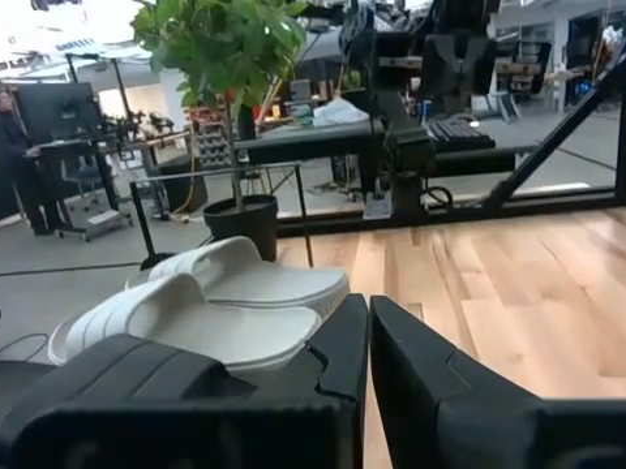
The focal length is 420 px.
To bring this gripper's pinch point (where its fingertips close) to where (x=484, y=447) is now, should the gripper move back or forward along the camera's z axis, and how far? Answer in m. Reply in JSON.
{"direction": "back", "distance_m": 0.066}

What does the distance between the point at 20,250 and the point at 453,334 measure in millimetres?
3630

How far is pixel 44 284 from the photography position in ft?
8.505

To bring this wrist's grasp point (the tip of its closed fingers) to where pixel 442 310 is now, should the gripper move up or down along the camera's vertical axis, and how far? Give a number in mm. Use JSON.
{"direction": "down", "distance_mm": 50}

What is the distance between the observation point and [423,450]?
2.45 inches

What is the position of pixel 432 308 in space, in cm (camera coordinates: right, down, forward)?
(11.3, 6.9, 39.3)

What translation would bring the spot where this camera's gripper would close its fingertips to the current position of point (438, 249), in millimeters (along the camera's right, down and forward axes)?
(135, -2, 384)

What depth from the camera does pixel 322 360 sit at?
0.226 ft

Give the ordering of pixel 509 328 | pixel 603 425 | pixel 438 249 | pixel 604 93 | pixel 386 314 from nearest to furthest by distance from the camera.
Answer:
pixel 603 425, pixel 386 314, pixel 509 328, pixel 438 249, pixel 604 93

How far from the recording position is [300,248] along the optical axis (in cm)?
56.3

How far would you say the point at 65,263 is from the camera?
282.1 centimetres

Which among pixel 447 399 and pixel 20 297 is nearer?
pixel 447 399

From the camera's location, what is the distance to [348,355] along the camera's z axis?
71mm

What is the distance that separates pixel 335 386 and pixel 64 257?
10.923ft

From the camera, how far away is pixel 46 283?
260.9cm

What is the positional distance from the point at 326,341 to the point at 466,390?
0.026 m

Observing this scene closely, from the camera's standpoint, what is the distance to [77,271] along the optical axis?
2696 millimetres

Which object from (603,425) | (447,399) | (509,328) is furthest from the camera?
(509,328)

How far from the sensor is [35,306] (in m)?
2.345

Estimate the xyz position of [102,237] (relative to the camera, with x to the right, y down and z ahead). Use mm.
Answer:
(-1545, 25, 3155)

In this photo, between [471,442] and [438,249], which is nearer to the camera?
[471,442]

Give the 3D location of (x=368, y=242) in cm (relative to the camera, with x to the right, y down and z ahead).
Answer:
(7.2, 1.1, 54.3)

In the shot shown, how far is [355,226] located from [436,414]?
55.9 cm

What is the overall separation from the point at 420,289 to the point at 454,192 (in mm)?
279

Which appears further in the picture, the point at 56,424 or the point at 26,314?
the point at 26,314

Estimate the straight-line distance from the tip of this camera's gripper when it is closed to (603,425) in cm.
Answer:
7.6
